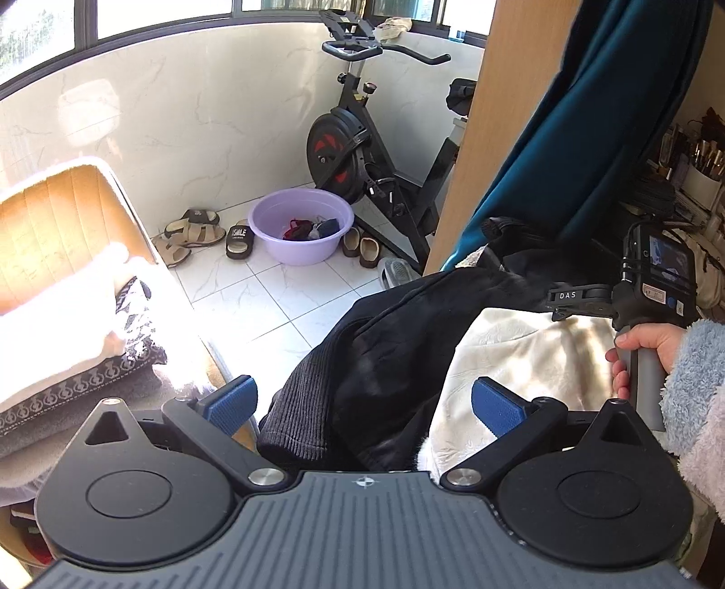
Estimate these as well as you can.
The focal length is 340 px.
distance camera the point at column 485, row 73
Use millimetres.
567 mm

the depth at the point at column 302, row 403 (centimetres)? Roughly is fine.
43 cm

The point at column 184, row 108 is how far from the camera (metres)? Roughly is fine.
1.19 m

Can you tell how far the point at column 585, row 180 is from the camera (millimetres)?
484 mm

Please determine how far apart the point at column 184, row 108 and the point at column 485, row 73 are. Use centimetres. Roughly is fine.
129 cm

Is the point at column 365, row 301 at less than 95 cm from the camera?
yes

